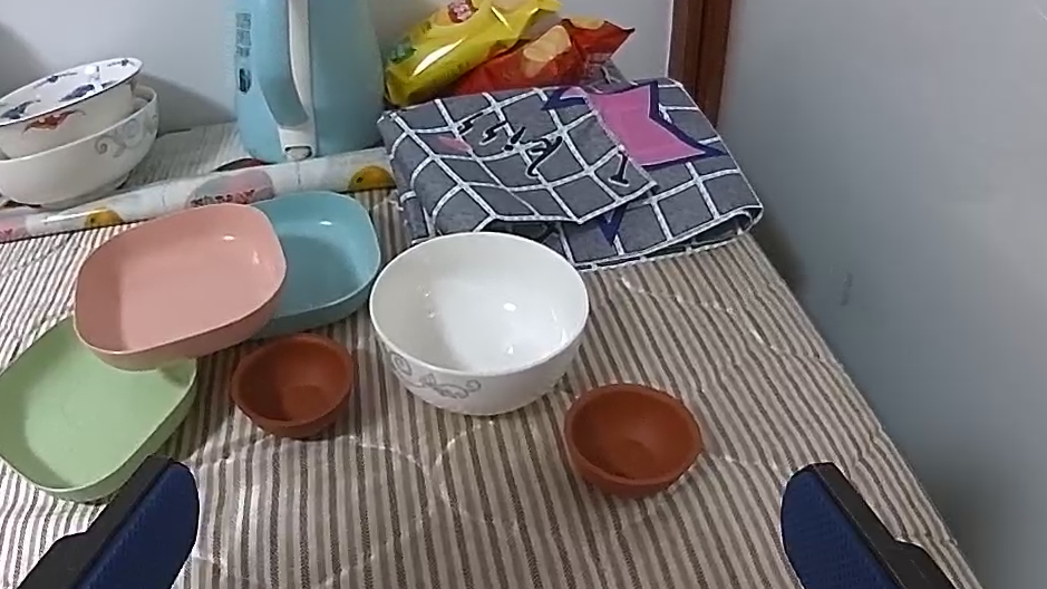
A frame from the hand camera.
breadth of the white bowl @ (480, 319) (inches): 4.7
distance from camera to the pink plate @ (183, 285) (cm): 43.6
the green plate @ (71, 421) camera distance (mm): 374
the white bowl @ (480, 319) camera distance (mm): 427
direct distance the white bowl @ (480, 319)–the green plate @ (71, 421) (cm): 27.6
